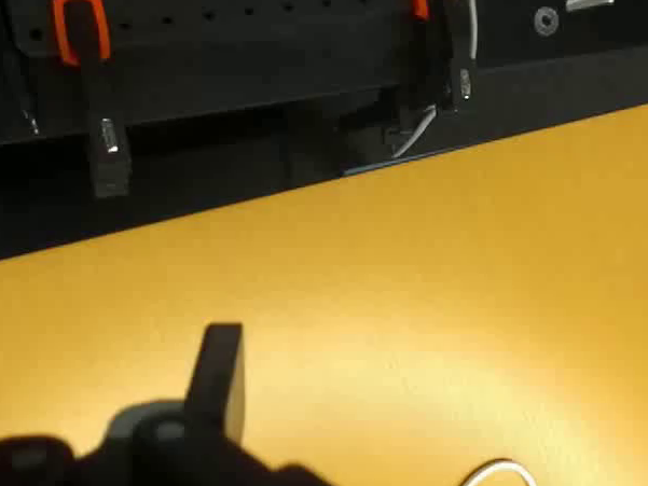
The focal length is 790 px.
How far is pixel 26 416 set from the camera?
21.96 inches

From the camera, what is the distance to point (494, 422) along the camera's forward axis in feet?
2.150

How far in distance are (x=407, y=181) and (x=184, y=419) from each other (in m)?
0.524

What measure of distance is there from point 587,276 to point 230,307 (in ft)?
0.999

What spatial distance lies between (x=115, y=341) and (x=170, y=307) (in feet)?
0.151

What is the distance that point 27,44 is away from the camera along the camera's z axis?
1.566 ft

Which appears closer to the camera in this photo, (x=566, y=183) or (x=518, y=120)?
(x=566, y=183)

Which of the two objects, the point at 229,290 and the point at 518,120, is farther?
the point at 518,120

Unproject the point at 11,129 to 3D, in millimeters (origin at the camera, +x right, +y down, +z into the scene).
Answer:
(-198, -72, 497)

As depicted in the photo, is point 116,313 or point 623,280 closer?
point 116,313

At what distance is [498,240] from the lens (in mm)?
651

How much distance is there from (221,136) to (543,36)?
1.015 metres

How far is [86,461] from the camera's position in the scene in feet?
0.374

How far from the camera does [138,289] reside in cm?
57.6

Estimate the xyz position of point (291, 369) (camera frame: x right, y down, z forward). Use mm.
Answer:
(-25, 97, 609)

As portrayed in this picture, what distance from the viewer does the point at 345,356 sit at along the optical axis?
2.032 ft

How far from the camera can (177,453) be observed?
0.358ft
